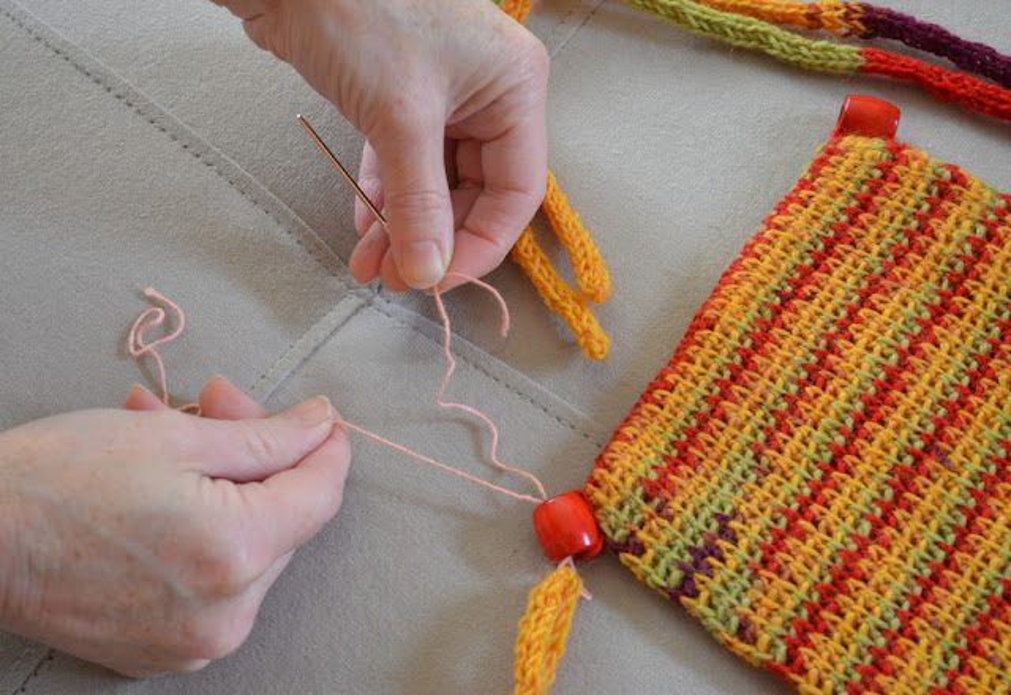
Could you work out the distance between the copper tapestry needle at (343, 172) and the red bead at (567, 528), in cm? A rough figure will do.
About 14cm.
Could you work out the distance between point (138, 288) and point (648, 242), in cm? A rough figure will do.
About 17cm.
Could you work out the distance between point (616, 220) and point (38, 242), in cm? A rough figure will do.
About 19cm.
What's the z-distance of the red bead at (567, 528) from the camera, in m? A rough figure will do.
About 0.38m from the camera.
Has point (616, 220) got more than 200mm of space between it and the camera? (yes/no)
yes
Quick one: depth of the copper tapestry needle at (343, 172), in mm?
That's 417mm.
